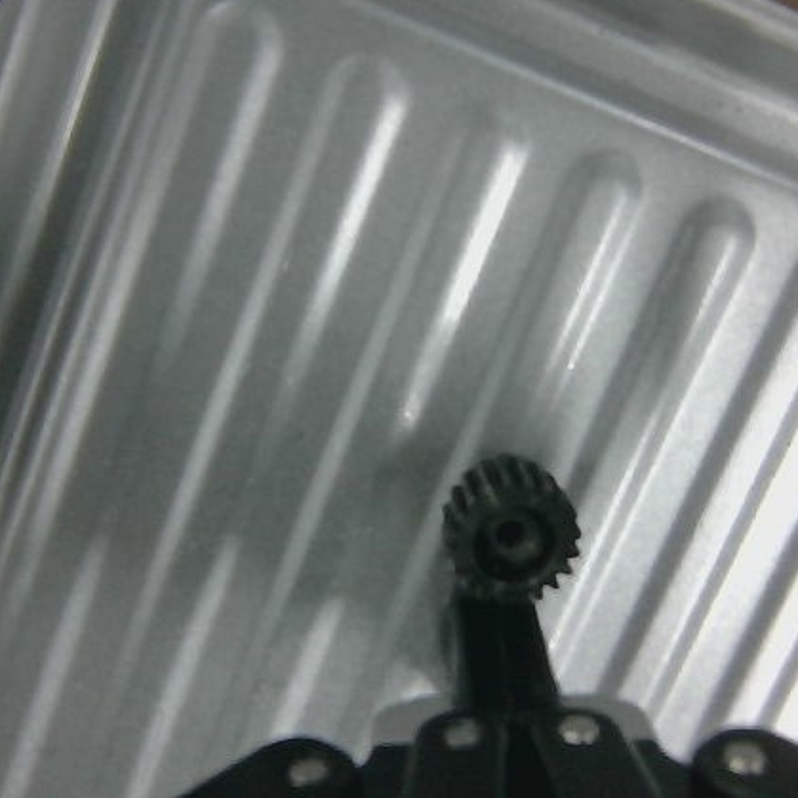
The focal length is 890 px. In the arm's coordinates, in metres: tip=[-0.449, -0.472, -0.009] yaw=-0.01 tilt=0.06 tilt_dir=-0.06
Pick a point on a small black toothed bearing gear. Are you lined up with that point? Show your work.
Small black toothed bearing gear: pixel (511, 532)
Spot straight below the gripper: (493, 659)
Gap right in the image ≈ 0.002 m
Gap up in the image ≈ 0.028 m
Image right, in the arm's axes = (cos(yaw), sin(yaw)) = (cos(-0.01), sin(-0.01)) = (1.000, -0.010)
Image up, in the arm's axes = (-sin(yaw), cos(yaw)) = (0.010, 1.000)
Move = gap right × image right + gap up × image up = 0.002 × (1.000, -0.010) + 0.028 × (0.010, 1.000) = (0.002, 0.028) m
Goal = tip + move = (-0.449, -0.472) + (0.002, 0.028) = (-0.447, -0.444) m
Length of the move = √(0.002² + 0.028²) = 0.028 m
Lined up (within 0.02 m)? 0.028 ≥ 0.02, so no
